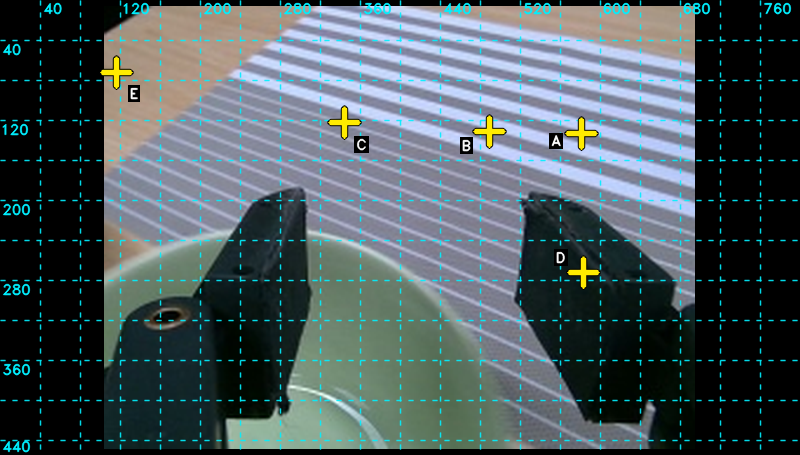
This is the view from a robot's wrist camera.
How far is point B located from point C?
About 9.7 cm, straight-line.
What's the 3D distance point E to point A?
approx 36.9 cm
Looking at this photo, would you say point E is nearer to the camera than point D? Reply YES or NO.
NO.
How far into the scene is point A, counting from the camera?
Estimated at 32.4 cm.
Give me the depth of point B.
Approximately 33.0 cm.
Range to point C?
The camera is 34.6 cm from point C.
